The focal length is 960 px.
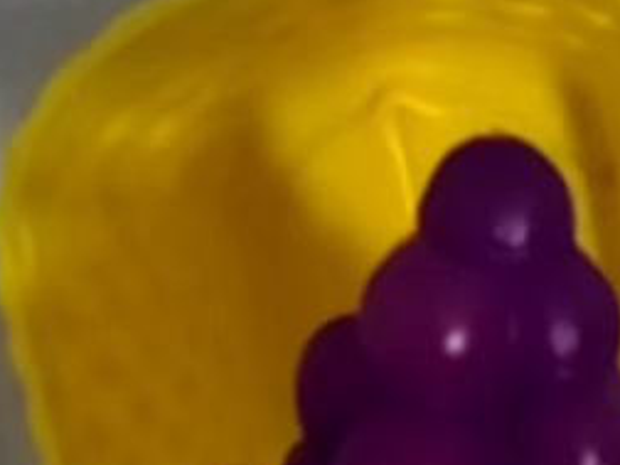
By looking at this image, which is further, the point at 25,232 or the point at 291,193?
the point at 291,193

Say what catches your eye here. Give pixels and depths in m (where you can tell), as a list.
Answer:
- basket [111,202]: 0.269 m
- grapes [480,375]

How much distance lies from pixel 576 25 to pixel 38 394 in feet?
0.589

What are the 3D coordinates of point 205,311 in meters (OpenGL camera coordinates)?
(-0.035, -0.026, -0.313)

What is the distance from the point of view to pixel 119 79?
23.2 cm

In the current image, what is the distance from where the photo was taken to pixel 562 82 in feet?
0.982

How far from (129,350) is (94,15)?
135mm

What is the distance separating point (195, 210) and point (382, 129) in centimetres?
6.7

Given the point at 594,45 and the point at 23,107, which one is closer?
the point at 594,45

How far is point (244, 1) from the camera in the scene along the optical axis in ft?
0.737

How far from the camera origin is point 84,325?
0.257 m

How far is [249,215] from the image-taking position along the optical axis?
0.323 meters

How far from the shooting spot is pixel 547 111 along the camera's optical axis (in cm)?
30.3

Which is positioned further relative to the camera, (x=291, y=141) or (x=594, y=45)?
(x=291, y=141)

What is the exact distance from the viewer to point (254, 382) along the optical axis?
32.7 centimetres

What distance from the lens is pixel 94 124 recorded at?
242 mm

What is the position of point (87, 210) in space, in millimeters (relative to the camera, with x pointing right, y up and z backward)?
(-62, 7, -258)

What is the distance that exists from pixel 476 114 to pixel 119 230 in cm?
12.1
